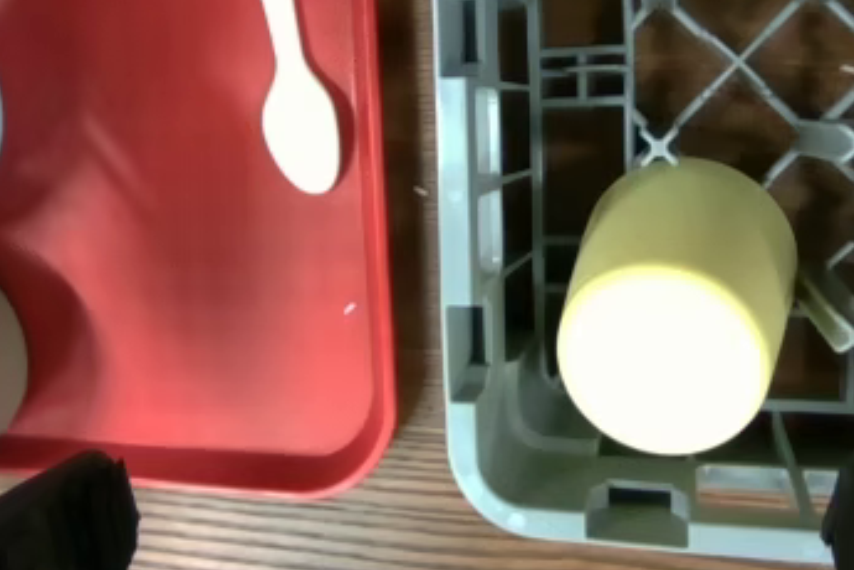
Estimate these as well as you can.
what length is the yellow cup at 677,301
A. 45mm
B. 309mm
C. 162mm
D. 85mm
D.
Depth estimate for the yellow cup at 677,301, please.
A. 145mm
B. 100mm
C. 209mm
C.
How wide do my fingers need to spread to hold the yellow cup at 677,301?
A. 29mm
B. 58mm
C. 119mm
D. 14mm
B.
